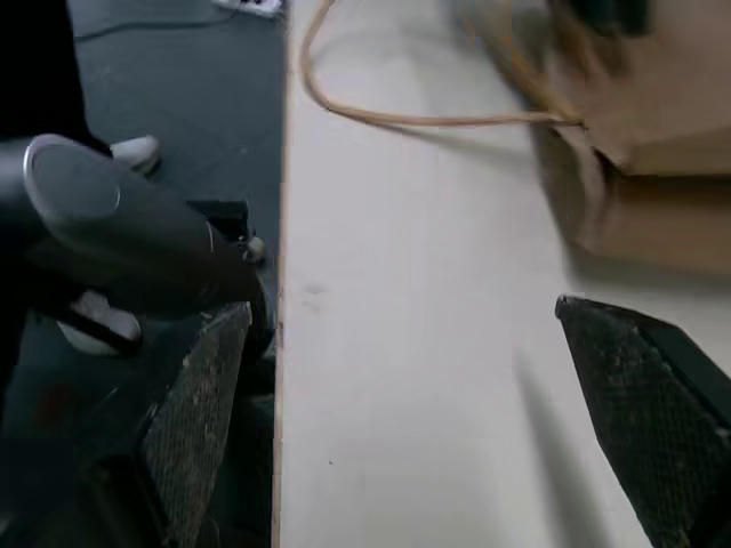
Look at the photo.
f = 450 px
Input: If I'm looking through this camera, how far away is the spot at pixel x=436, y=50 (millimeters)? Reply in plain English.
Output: Along the camera's viewing axis, the spot at pixel x=436, y=50 is 221 millimeters out.
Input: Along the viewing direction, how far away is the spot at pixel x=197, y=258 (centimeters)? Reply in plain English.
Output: From where the picture was taken, the spot at pixel x=197, y=258 is about 39.2 centimeters away.
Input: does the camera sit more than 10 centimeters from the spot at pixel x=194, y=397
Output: Nope
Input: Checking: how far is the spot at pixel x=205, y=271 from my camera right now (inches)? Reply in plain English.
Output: The spot at pixel x=205, y=271 lies at roughly 16.0 inches from the camera.
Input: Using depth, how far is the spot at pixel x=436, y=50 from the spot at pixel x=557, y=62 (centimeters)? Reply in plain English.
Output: Taking depth into account, the spot at pixel x=436, y=50 and the spot at pixel x=557, y=62 are 5.7 centimeters apart.
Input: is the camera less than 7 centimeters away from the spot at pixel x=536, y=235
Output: Nope
